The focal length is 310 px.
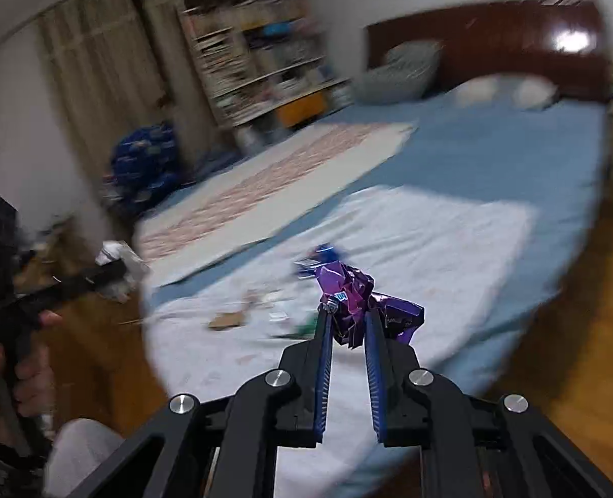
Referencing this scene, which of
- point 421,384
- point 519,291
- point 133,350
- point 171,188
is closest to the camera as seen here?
point 421,384

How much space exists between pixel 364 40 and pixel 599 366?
2725 millimetres

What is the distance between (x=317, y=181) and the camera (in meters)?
1.14

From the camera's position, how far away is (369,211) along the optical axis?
0.80m

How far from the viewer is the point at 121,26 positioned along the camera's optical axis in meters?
1.76

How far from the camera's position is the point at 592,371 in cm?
57.3

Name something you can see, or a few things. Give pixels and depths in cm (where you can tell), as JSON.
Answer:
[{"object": "blue cover", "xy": [524, 159], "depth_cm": 74.7}, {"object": "crumpled purple wrapper", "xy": [362, 298]}]

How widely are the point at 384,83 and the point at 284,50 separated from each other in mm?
1230

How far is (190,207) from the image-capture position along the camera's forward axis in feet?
4.71

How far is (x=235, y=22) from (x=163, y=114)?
0.98 m

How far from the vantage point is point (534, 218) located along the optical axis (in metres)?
0.53

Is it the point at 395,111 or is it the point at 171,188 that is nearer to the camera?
the point at 395,111

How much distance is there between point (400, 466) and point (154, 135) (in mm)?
2180

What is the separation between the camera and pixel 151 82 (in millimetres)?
2127

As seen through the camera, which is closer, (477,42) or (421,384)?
(421,384)

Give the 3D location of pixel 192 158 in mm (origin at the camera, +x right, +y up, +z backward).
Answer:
(-1023, 780, -2562)

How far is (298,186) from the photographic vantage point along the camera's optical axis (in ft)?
3.80

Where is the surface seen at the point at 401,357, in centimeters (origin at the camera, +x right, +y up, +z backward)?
(2.9, -3.5, -9.2)
